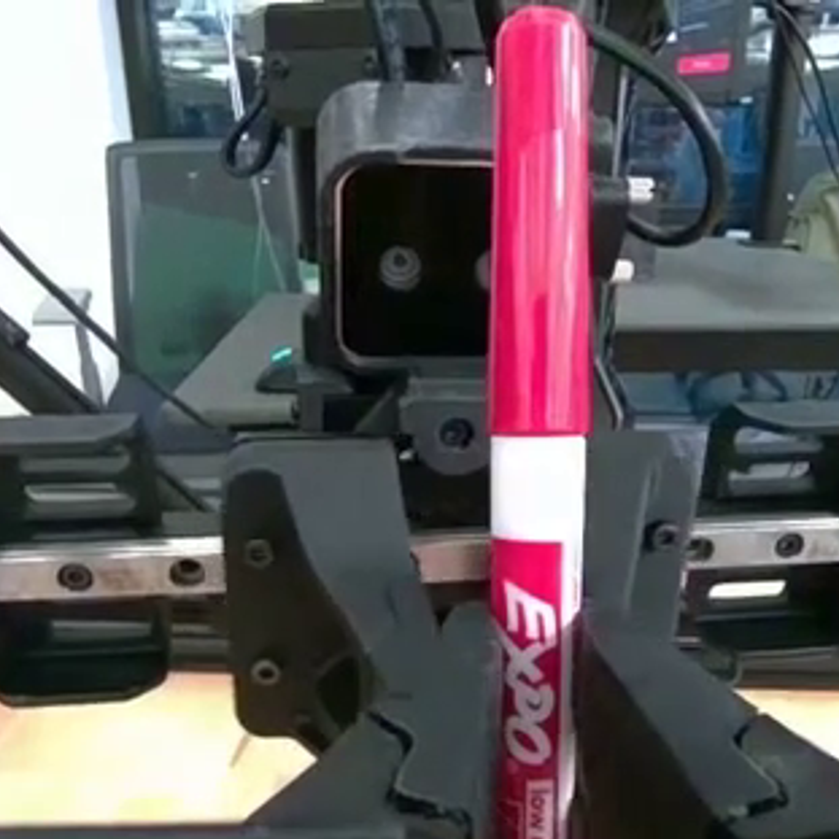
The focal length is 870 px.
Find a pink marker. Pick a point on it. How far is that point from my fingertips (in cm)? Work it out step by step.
Where the fingertips would meet: at (544, 635), depth ≈ 10.9 cm
Pink marker: at (540, 273), depth ≈ 9.5 cm
Ahead = object depth - fingertip depth = 9.5 - 10.9 = -1.4 cm
Right of the fingertips ≈ -0.2 cm
Down from the fingertips ≈ -4.2 cm
Straight-line distance = √(ahead² + right² + down²) = √((-1.4)² + (-0.2)² + (-4.2)²) = 4.4 cm
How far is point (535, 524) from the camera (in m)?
0.097
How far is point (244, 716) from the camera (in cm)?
16.3
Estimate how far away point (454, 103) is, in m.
0.171
